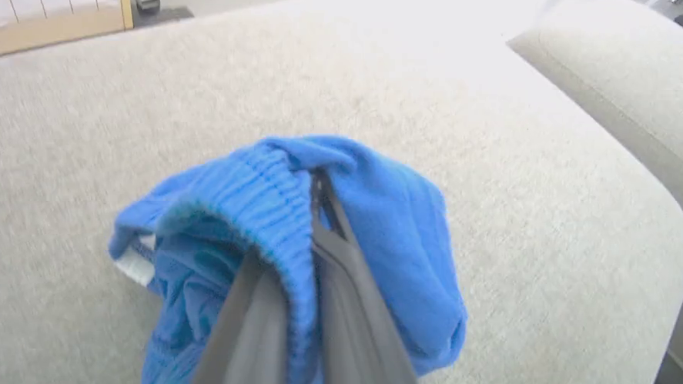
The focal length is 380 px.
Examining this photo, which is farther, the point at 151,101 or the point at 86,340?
the point at 151,101

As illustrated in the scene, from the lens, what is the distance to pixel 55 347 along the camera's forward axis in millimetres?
161

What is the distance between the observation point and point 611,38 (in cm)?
64.6

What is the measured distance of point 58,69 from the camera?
244 millimetres

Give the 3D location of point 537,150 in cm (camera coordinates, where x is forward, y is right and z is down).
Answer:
(37.6, 18.4, -4.1)

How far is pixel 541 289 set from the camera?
0.938 feet

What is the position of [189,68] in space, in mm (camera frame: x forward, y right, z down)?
(284, -124, -101)

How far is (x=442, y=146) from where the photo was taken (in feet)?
1.073

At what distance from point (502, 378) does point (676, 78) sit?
2.173 ft

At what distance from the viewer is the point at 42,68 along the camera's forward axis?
24.1 centimetres

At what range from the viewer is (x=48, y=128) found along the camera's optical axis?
214mm

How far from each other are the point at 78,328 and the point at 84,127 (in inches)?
5.11

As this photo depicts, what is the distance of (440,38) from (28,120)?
417 mm

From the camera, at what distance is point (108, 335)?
0.171 metres

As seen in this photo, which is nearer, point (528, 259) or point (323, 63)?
point (528, 259)

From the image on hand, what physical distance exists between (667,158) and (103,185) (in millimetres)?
663

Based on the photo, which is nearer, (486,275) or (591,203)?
(486,275)
